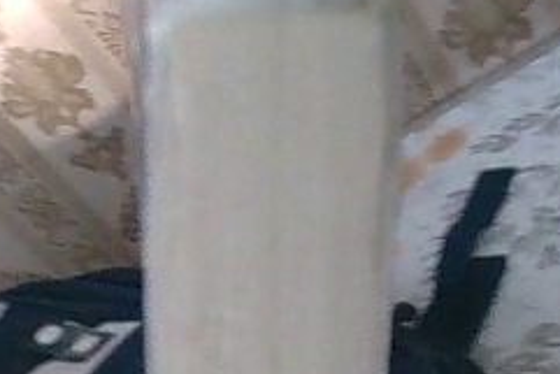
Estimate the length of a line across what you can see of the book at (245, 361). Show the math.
Real span ≈ 1.2 cm
Opposite edges: (147, 370), (387, 349)
Span in pixels = sqrt((387 - 147)^2 + (370 - 349)^2) = 241 px
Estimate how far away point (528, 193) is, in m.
0.523
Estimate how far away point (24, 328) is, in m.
0.534
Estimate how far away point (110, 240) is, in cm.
73.0
